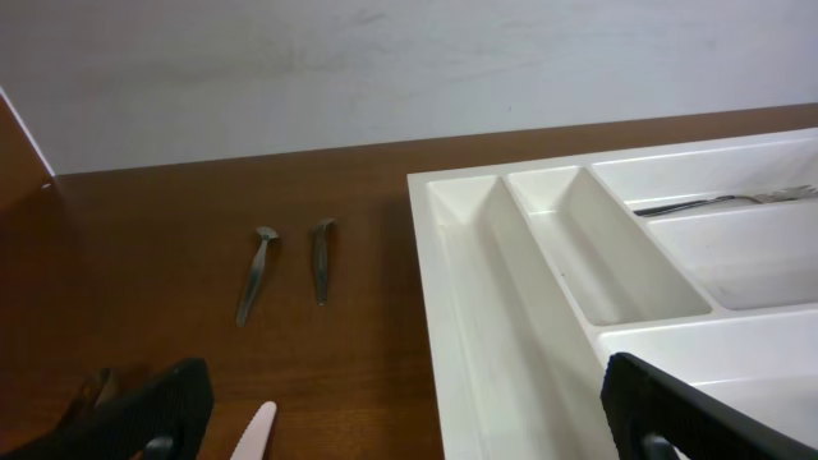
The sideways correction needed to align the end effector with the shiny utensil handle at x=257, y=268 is 0.144 metres left.
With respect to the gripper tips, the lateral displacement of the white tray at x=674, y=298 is 0.178 metres right.
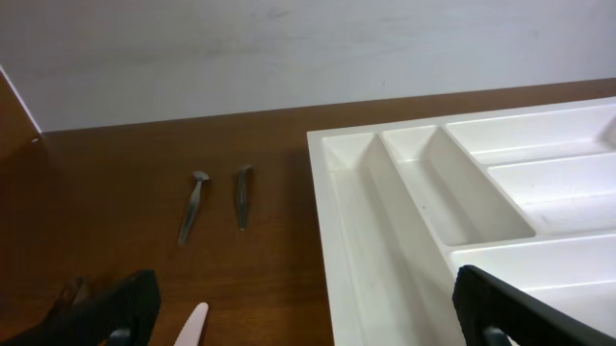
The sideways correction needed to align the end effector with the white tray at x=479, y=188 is 0.176 metres right.
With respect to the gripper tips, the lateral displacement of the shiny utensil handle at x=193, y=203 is 0.146 metres left.
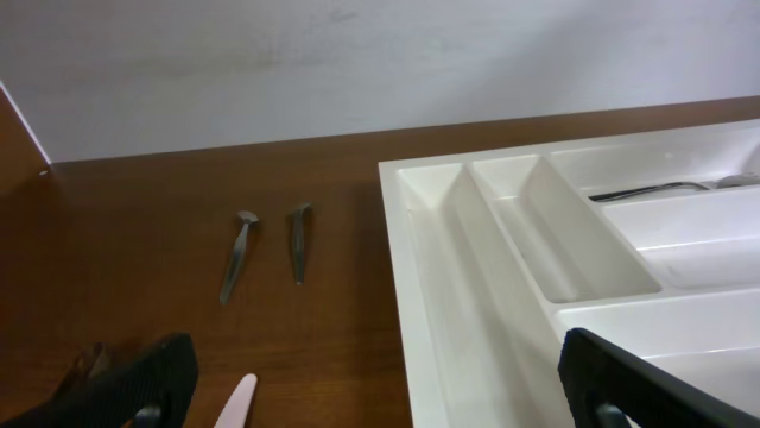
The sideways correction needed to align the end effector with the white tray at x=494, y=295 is 0.095 metres right.
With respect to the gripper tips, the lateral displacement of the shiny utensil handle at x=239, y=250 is 0.144 metres left.
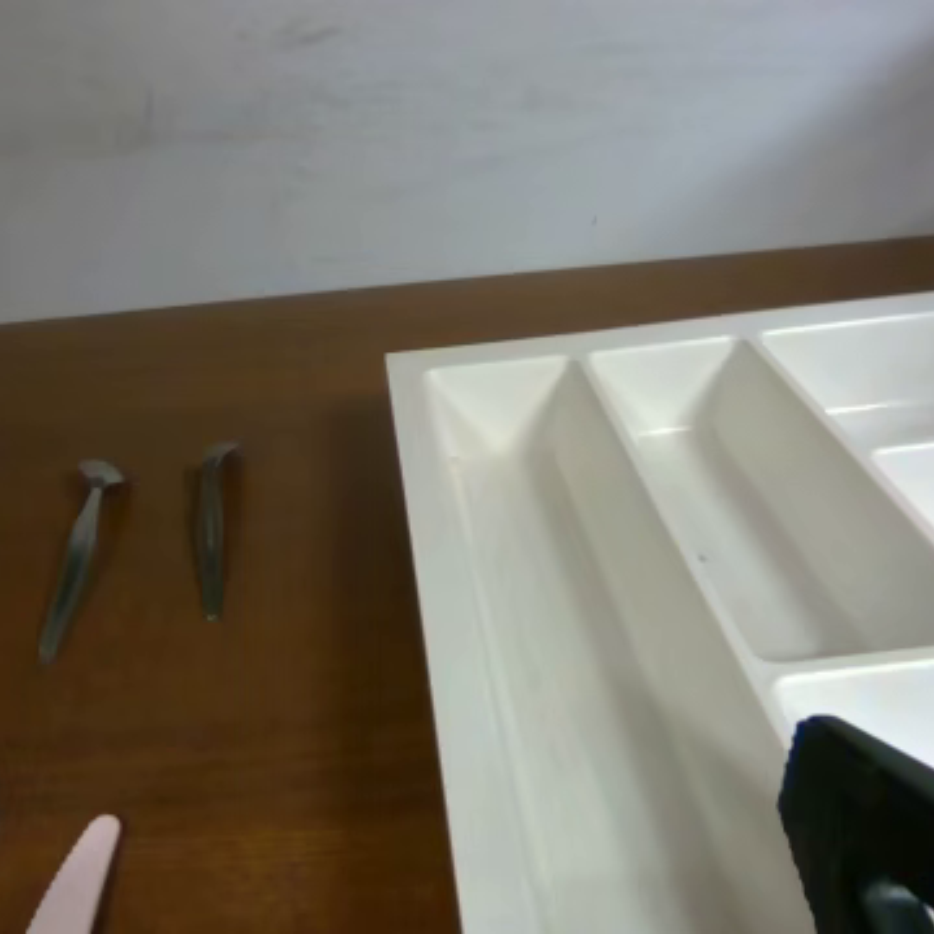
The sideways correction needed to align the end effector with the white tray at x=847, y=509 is 0.176 metres right.
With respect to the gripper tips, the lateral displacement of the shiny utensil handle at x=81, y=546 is 0.146 metres left.
